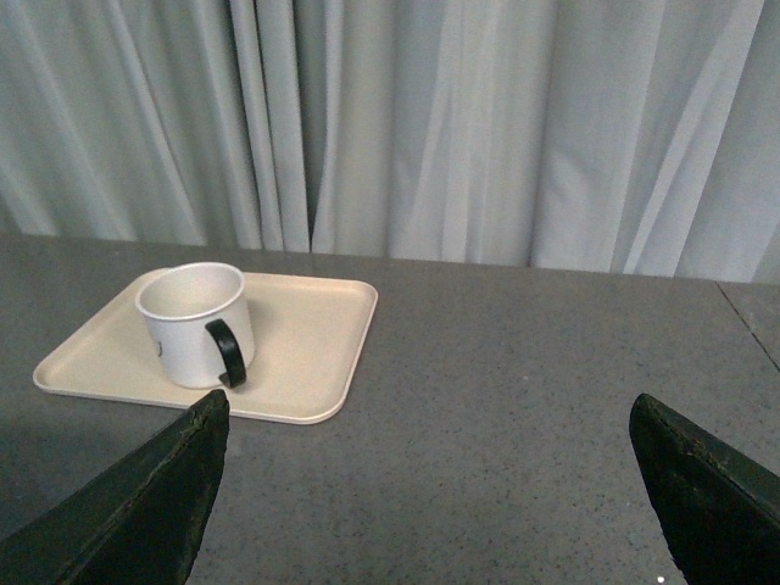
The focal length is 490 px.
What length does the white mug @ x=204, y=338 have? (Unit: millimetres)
Best guess, 115 millimetres.
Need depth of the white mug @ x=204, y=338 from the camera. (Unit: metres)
Close to 0.398 metres.
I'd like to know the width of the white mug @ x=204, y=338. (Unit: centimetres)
Maybe 8.2 centimetres.
